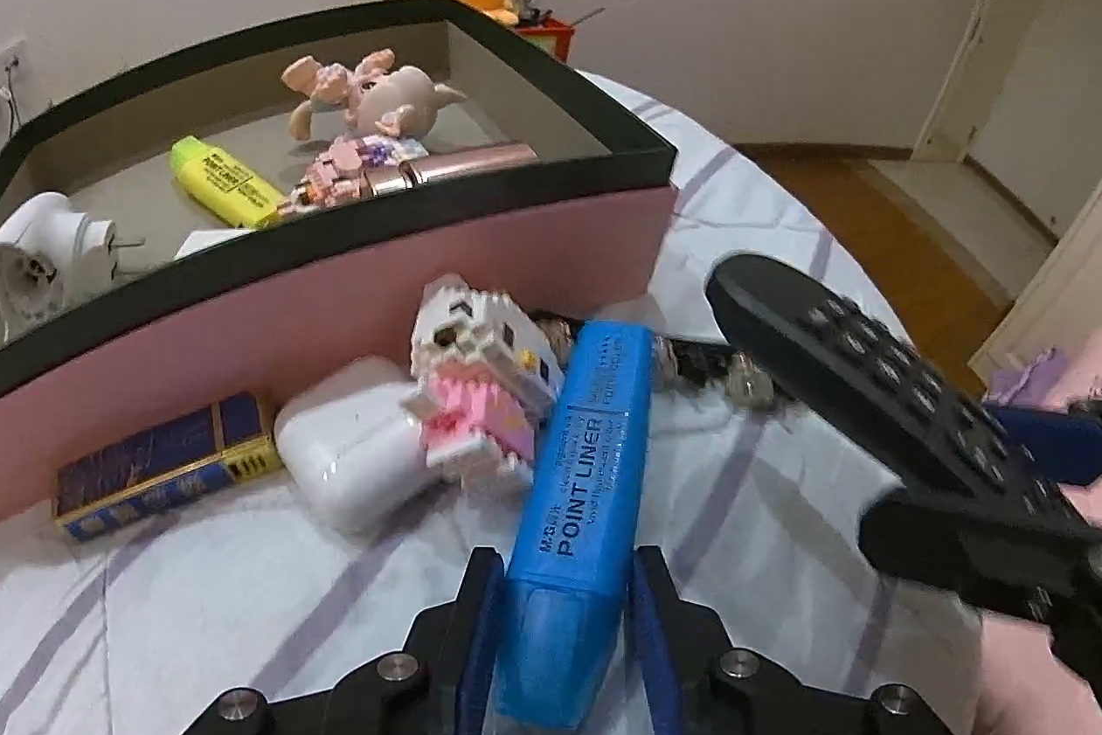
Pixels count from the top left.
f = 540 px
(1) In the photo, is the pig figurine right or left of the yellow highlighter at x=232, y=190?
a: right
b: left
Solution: a
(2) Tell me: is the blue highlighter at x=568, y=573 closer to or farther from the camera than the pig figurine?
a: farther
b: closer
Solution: b
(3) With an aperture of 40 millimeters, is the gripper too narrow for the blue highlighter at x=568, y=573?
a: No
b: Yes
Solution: a
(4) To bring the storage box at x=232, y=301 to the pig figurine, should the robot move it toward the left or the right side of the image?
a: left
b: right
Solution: b
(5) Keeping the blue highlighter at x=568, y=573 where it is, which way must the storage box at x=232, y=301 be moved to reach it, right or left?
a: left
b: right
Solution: b
